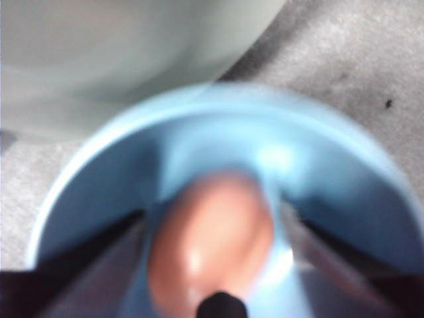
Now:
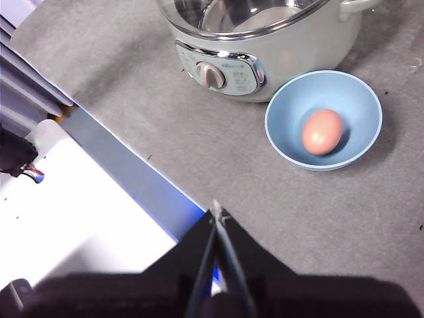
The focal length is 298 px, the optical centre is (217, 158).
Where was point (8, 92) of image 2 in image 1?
out of view
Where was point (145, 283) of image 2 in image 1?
on the gripper
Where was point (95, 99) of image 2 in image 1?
out of view
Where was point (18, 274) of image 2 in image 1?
out of view
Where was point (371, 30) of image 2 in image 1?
out of view
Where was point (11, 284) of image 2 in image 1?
out of view
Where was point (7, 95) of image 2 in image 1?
out of view
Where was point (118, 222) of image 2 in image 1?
out of view
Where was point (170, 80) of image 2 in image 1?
out of view
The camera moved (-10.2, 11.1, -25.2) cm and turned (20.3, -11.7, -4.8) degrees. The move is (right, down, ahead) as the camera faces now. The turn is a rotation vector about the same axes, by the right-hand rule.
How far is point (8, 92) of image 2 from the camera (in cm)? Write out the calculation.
Match in image 1: out of view, so can't triangulate
Estimated depth ~ 139.9 cm
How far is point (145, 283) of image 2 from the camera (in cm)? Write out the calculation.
Match in image 1: it moves with the camera, so can't triangulate
Estimated depth ~ 5.5 cm
